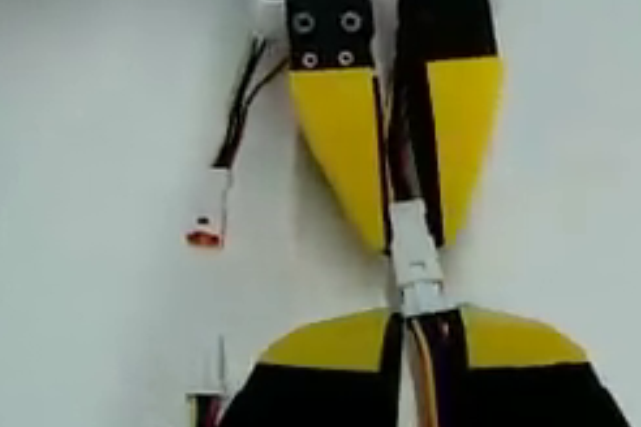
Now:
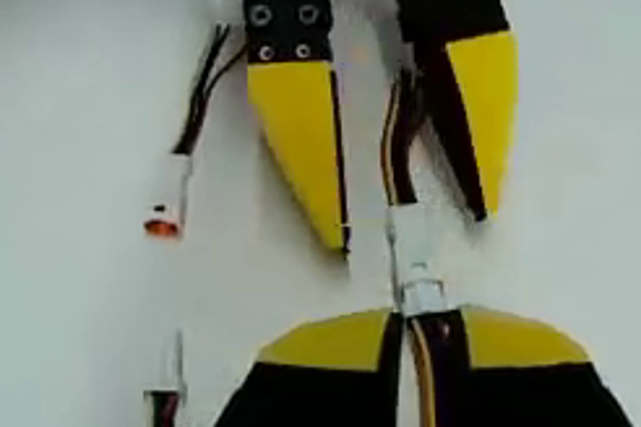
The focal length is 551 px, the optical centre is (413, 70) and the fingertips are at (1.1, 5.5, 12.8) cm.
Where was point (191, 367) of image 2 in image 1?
[231, 371]
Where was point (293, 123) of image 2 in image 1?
[336, 130]
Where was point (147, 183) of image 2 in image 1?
[185, 193]
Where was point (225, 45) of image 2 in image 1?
[262, 59]
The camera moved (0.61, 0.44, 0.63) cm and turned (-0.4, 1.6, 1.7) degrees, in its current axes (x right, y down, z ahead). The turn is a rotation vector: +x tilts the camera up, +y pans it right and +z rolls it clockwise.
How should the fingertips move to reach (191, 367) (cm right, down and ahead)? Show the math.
Match in image 1: (231, 371)
Lens distortion: too large to triangulate
Depth by eye ≈ 10.8 cm
Right of the camera ≈ -5.2 cm
Down from the camera ≈ 7.0 cm
Offset = (right, down, depth) − fingertips = (-5.2, 7.0, 10.8) − (1.1, 5.5, 12.8) = (-6.3, 1.5, -2.0) cm
Would closing now pinch that exact spot? no
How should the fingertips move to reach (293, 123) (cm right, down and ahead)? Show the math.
Match in image 1: (336, 130)
Lens distortion: too large to triangulate
Depth by eye ≈ 13.3 cm
Right of the camera = (x − centre x) × depth / focal length = (293 − 413) × 13.3 / 551 = -2.9 cm
Down from the camera = (y − centre y) × depth / focal length = (123 − 70) × 13.3 / 551 = 1.3 cm
Offset = (right, down, depth) − fingertips = (-2.9, 1.3, 13.3) − (1.1, 5.5, 12.8) = (-4.0, -4.2, 0.5) cm
Would closing now pinch that exact spot? no
